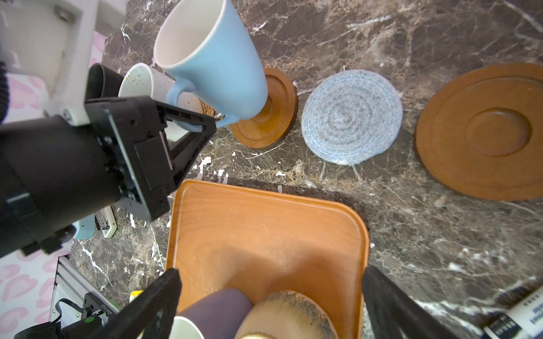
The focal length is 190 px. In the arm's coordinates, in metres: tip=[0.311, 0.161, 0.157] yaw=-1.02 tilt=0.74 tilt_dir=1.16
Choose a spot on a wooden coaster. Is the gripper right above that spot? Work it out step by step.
Wooden coaster: pixel (273, 117)
Where the gripper would land: (328, 231)
Error right in the picture ≈ -0.069 m
Error up in the picture ≈ 0.138 m
Picture right, in the arm's axes = (cos(yaw), sin(yaw)) = (cos(-1.02), sin(-1.02)) = (0.523, -0.852)
Picture up, in the arm's axes = (-sin(yaw), cos(yaw)) = (0.852, 0.523)
Move = error right * picture right + error up * picture up = -0.069 * (0.523, -0.852) + 0.138 * (0.852, 0.523) = (0.081, 0.131) m
Goal = tip + move = (0.311, 0.161) + (0.081, 0.131) = (0.392, 0.292) m
Distance to move = sqrt(0.081^2 + 0.131^2) = 0.154 m
Lined up (within 0.02 m)? 0.154 >= 0.02, so no
